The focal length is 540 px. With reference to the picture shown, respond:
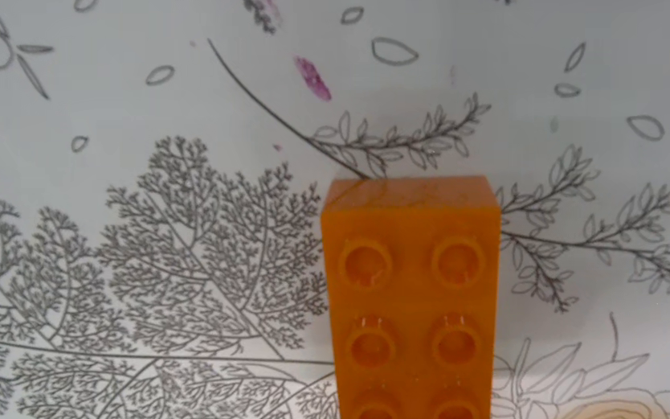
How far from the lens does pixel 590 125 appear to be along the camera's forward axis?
103 millimetres

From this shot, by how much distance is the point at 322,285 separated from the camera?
0.394 feet

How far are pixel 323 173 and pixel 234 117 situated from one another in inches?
0.75

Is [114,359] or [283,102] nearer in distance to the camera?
[283,102]

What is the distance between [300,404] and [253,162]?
0.056 m

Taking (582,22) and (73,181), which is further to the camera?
(73,181)

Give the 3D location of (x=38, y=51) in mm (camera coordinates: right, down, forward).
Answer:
(-52, -25, 111)

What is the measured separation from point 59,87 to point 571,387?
0.124m

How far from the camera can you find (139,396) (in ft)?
0.439

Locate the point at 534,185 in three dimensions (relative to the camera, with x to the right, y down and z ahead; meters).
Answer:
(0.041, -0.004, 0.108)

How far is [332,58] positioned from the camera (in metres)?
0.105

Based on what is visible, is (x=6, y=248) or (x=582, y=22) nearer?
(x=582, y=22)

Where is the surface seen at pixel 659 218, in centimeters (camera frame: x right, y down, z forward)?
(6.9, 0.2, 10.7)

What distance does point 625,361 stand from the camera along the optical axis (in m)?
0.117

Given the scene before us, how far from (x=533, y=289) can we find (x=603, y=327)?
0.78 inches

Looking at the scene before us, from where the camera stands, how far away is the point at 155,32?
10.8 cm

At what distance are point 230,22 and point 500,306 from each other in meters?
0.076

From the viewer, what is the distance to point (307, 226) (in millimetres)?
116

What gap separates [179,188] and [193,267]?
0.054ft

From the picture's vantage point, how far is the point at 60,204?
120 millimetres

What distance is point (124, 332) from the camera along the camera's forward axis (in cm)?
12.9
